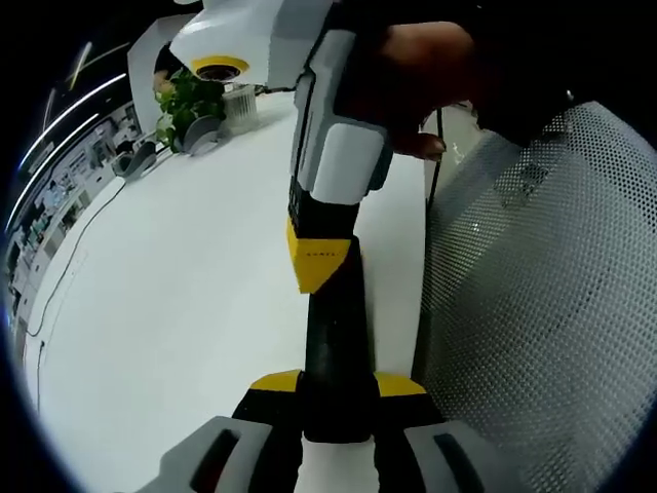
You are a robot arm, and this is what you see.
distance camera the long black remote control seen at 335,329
12.1cm

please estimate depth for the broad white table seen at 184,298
15.5cm

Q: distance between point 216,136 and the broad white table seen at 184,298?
45.2cm

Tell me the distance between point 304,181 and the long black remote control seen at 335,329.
8.3cm

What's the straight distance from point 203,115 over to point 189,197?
30.5cm

